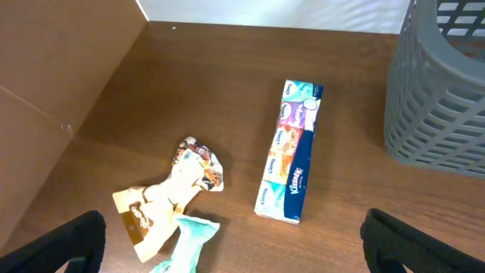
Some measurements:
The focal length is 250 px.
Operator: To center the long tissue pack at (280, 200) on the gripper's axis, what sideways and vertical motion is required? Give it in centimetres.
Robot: 6.0 to the right, then 19.3 down
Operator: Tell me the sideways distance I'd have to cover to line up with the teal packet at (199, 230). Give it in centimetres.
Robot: 7.6 to the left
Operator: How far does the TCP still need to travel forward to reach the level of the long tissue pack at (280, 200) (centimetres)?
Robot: 24.0
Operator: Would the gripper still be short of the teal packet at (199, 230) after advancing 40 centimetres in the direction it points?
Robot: No.
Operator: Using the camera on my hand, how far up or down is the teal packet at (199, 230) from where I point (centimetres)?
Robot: 26.2 down
